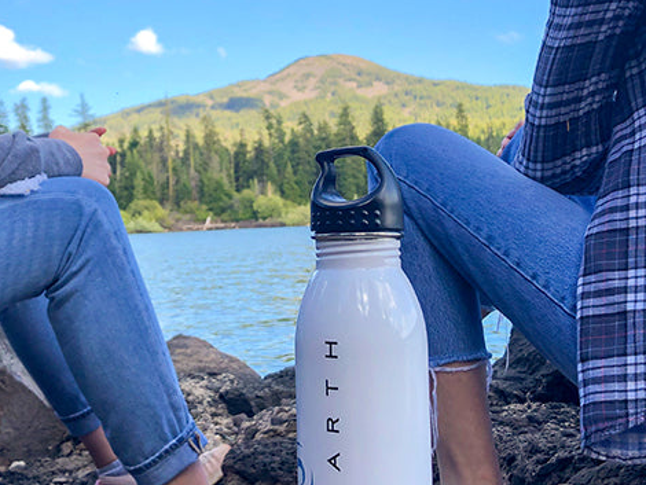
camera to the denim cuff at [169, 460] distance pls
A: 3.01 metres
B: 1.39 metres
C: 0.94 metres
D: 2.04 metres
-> B
